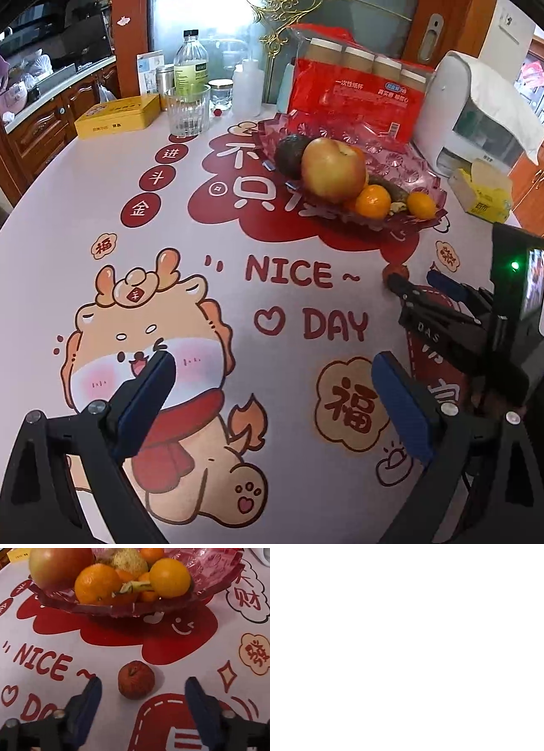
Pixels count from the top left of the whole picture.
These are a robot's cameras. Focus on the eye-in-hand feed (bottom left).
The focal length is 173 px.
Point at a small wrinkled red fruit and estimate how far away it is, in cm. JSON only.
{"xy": [136, 679], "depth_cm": 12.9}
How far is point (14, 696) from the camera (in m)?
0.145
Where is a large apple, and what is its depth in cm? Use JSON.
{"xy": [59, 560], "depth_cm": 12.5}
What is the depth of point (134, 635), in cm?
19.0
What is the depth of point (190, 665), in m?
0.160
